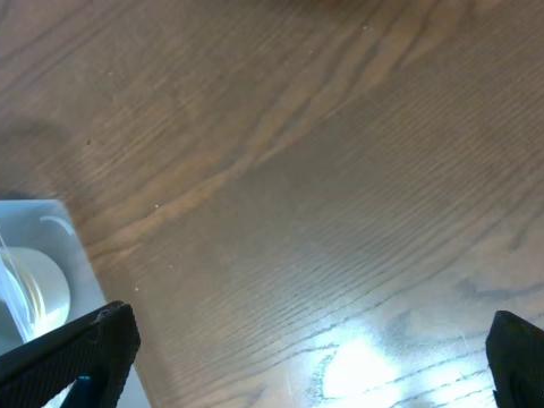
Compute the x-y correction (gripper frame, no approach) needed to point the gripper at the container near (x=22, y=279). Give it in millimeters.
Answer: left by 218, down by 97
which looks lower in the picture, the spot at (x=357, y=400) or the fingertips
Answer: the spot at (x=357, y=400)
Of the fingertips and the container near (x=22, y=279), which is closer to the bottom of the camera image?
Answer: the fingertips
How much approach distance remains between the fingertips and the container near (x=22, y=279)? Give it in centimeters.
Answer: 15.5
